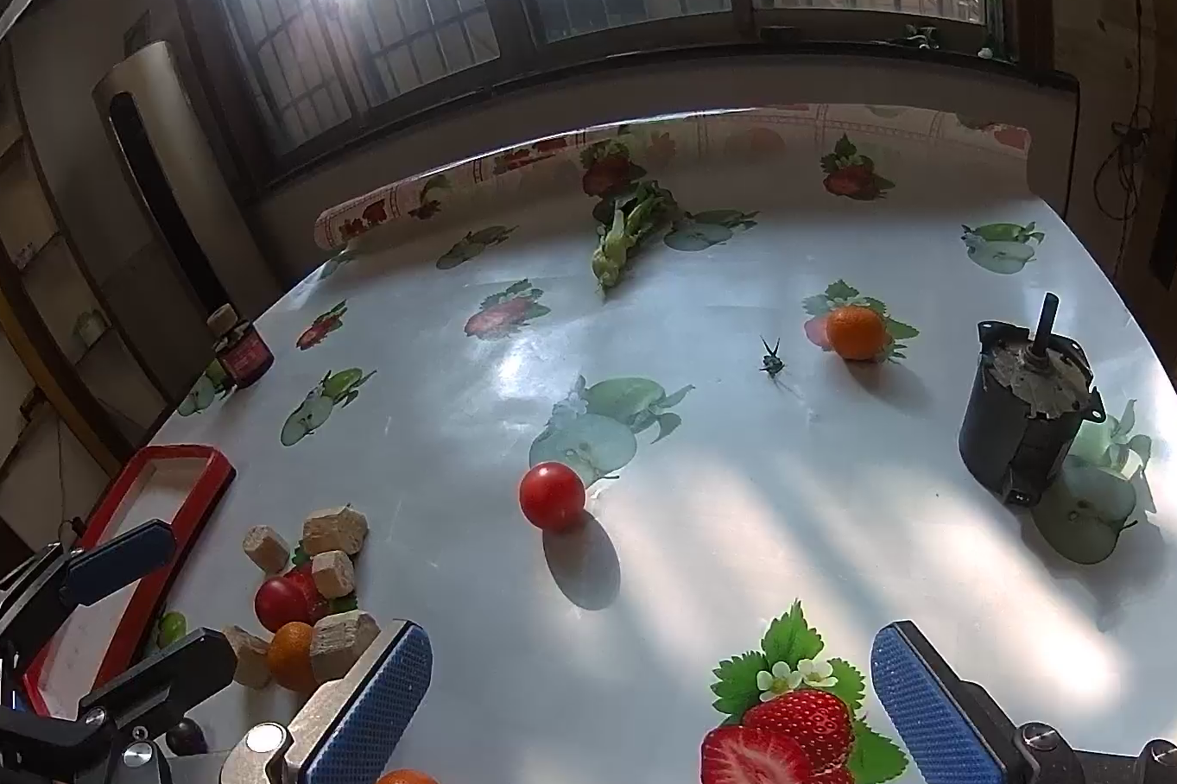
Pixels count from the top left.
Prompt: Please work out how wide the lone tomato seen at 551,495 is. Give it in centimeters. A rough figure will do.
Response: 3 cm.

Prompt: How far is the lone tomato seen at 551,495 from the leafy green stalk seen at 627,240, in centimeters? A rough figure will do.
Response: 27 cm.

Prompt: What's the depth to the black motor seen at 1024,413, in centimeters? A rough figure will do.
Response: 18 cm.

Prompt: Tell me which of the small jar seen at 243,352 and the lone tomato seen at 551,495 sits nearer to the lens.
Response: The lone tomato.

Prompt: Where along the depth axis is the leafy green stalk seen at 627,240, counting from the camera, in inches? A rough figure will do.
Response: 16 in.

